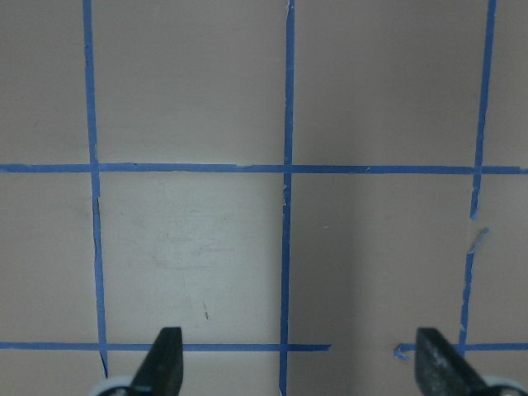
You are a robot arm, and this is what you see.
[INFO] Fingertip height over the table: 0.329 m
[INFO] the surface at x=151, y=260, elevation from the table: 0.000 m
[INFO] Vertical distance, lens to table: 0.480 m
